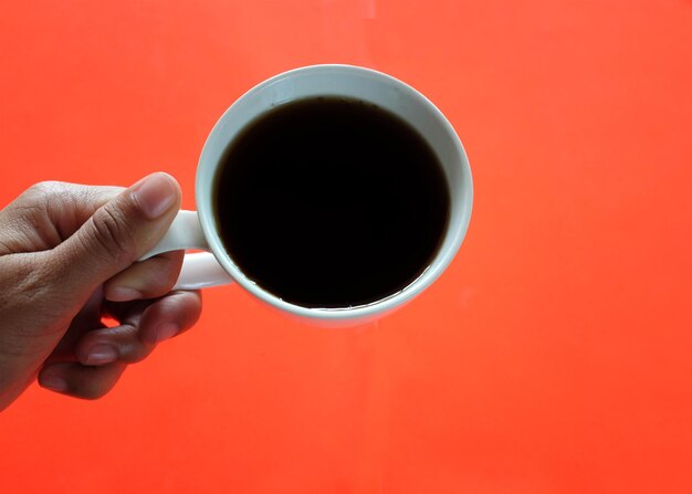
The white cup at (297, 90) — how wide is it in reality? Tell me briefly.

Somewhere near 8.7 cm.

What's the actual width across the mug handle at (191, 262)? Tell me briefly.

Looks like 2.6 cm.

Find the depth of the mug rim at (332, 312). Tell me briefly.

28.7 cm, roughly.

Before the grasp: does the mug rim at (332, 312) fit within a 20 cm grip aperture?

Yes

